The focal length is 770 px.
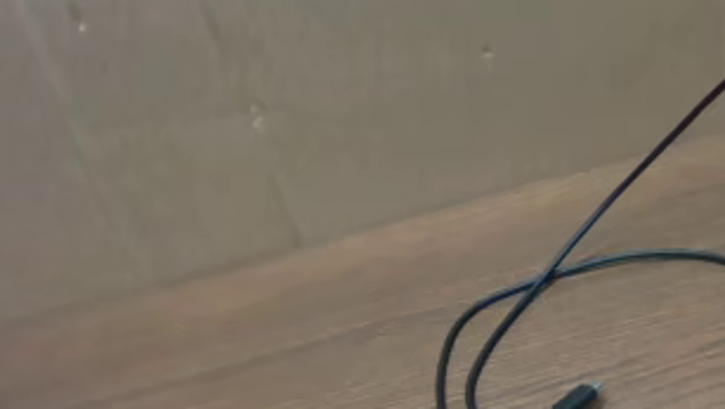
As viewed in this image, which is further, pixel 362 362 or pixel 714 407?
pixel 362 362

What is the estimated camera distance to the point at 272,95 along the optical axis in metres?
0.62

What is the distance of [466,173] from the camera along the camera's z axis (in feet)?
2.06

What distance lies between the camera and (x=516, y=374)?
409mm

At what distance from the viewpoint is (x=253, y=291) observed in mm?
620

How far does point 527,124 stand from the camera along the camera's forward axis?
1.986 feet

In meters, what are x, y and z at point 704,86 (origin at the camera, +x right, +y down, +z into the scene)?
(0.271, -0.094, 0.576)

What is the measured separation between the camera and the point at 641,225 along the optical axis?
50.0 cm

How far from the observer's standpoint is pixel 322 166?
2.104 ft

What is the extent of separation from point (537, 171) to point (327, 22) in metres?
0.20

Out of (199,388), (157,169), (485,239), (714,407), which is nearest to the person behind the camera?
(714,407)

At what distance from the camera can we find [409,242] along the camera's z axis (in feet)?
1.98

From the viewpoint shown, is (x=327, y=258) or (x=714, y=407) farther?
(x=327, y=258)

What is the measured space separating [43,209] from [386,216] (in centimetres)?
28.8

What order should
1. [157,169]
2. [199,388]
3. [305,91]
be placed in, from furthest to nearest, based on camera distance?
[157,169] → [305,91] → [199,388]

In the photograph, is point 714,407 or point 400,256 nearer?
point 714,407

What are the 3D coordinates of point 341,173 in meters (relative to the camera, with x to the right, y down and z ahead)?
(-0.015, -0.025, 0.641)

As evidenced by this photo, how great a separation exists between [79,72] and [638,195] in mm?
441

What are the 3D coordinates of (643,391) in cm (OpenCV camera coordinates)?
(13.8, 9.2, 36.1)

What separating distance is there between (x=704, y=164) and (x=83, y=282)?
53.3 cm

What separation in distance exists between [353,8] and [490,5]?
0.340 ft

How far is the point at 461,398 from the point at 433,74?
0.28 m

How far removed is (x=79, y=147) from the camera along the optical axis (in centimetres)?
66.0
